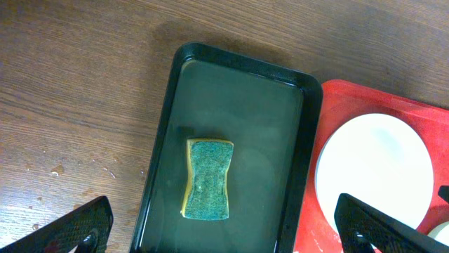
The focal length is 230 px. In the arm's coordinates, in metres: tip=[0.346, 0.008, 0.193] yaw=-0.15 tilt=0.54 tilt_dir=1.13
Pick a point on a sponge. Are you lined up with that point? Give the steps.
Sponge: at (209, 151)
Going straight down, the gripper lands at: (198, 164)
Gap right in the image ≈ 0.013 m
Gap up in the image ≈ 0.015 m
Image right, in the arm's axes = (cos(yaw), sin(yaw)) = (cos(-0.15), sin(-0.15)) = (0.989, -0.149)
Image up, in the arm's axes = (-sin(yaw), cos(yaw)) = (0.149, 0.989)
Move = gap right × image right + gap up × image up = 0.013 × (0.989, -0.149) + 0.015 × (0.149, 0.989) = (0.015, 0.013) m
Target = tip + move = (0.346, 0.008) + (0.015, 0.013) = (0.361, 0.021) m
Distance to move = √(0.015² + 0.013²) = 0.01985 m
Lined up (within 0.02 m)? 0.01985 < 0.02, so yes
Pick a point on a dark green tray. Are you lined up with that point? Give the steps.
Dark green tray: at (240, 100)
Going straight down, the gripper lands at: (198, 164)
Gap right in the image ≈ 0.056 m
Gap up in the image ≈ 0.081 m
Image right, in the arm's axes = (cos(yaw), sin(yaw)) = (cos(-0.15), sin(-0.15)) = (0.989, -0.149)
Image up, in the arm's axes = (-sin(yaw), cos(yaw)) = (0.149, 0.989)
Move = gap right × image right + gap up × image up = 0.056 × (0.989, -0.149) + 0.081 × (0.149, 0.989) = (0.067, 0.072) m
Target = tip + move = (0.346, 0.008) + (0.067, 0.072) = (0.413, 0.080) m
Distance to move = √(0.067² + 0.072²) = 0.098 m
Lined up (within 0.02 m)? 0.098 ≥ 0.02, so no
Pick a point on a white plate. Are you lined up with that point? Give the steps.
White plate: at (374, 164)
Going straight down, the gripper lands at: (198, 164)
Gap right in the image ≈ 0.266 m
Gap up in the image ≈ -0.004 m
Image right, in the arm's axes = (cos(yaw), sin(yaw)) = (cos(-0.15), sin(-0.15)) = (0.989, -0.149)
Image up, in the arm's axes = (-sin(yaw), cos(yaw)) = (0.149, 0.989)
Move = gap right × image right + gap up × image up = 0.266 × (0.989, -0.149) + (-0.004) × (0.149, 0.989) = (0.262, -0.044) m
Target = tip + move = (0.346, 0.008) + (0.262, -0.044) = (0.608, -0.036) m
Distance to move = √(0.262² + (-0.044)²) = 0.266 m
Lined up (within 0.02 m)? 0.266 ≥ 0.02, so no
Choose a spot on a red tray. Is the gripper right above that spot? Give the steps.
Red tray: at (351, 100)
Going straight down, the gripper lands at: (198, 164)
Gap right in the image ≈ 0.228 m
Gap up in the image ≈ 0.090 m
Image right, in the arm's axes = (cos(yaw), sin(yaw)) = (cos(-0.15), sin(-0.15)) = (0.989, -0.149)
Image up, in the arm's axes = (-sin(yaw), cos(yaw)) = (0.149, 0.989)
Move = gap right × image right + gap up × image up = 0.228 × (0.989, -0.149) + 0.090 × (0.149, 0.989) = (0.239, 0.055) m
Target = tip + move = (0.346, 0.008) + (0.239, 0.055) = (0.585, 0.063) m
Distance to move = √(0.239² + 0.055²) = 0.245 m
Lined up (within 0.02 m)? 0.245 ≥ 0.02, so no
